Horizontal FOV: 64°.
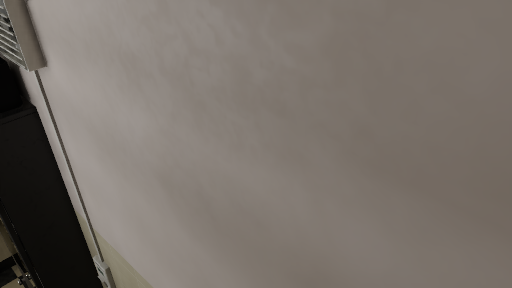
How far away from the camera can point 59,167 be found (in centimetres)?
137.9

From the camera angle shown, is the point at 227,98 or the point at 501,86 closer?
the point at 501,86

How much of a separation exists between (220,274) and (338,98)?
1.711 feet

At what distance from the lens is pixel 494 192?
342 millimetres

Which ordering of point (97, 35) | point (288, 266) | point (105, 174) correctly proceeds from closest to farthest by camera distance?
point (288, 266)
point (97, 35)
point (105, 174)

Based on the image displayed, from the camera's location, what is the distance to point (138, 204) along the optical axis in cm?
97.8

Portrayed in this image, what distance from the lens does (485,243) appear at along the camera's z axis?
0.368 metres

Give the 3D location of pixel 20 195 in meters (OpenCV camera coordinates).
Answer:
(-0.756, 0.165, 1.324)

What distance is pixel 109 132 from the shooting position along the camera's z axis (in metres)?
0.912

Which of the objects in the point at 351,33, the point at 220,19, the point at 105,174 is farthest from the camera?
the point at 105,174

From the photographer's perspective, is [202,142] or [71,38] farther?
[71,38]

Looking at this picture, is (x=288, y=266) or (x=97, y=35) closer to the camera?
(x=288, y=266)

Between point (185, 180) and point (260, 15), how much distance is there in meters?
0.387

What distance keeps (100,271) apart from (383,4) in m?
1.477

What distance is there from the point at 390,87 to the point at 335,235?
0.218 meters

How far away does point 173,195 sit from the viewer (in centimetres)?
81.1

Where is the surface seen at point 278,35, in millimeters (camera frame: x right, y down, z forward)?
(24, -115, 438)

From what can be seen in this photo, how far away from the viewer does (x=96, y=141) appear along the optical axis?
1.000 metres

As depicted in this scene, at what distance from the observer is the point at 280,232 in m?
0.596

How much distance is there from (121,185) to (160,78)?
0.447m

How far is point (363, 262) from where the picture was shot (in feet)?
1.626

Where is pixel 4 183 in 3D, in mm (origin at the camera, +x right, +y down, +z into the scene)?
(-776, 122, 1273)

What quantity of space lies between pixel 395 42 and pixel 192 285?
778mm
